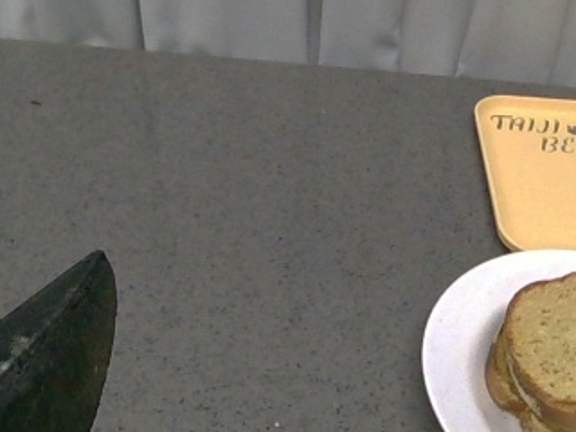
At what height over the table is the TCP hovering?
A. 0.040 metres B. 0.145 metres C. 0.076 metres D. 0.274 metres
D

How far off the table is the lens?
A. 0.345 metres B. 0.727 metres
A

